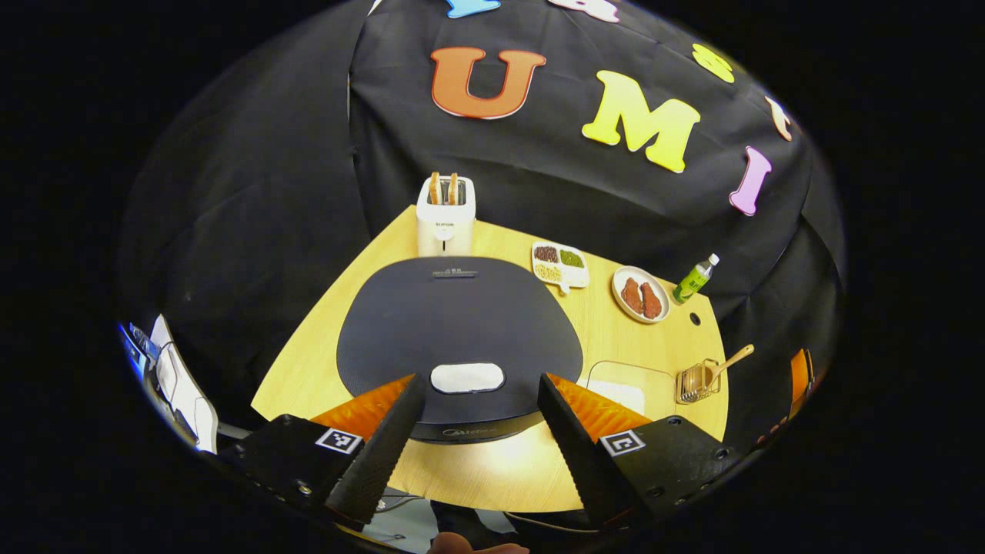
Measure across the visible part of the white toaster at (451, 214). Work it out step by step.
True size ≈ 11.6 cm
Endpoints: (415, 214), (475, 214)
Size in pixels = 475 − 415 = 60 px
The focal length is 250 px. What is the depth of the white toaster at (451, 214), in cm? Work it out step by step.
Depth = focal length × true size ÷ size in pixels = 250 × 11.6 ÷ 60 = 48.3 cm
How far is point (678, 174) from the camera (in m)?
0.50
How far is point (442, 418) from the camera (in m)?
0.13
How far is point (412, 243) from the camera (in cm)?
58.7
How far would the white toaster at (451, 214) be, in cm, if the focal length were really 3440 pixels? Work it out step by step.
Depth = focal length × true size ÷ size in pixels = 3440 × 11.6 ÷ 60 = 665.1 cm
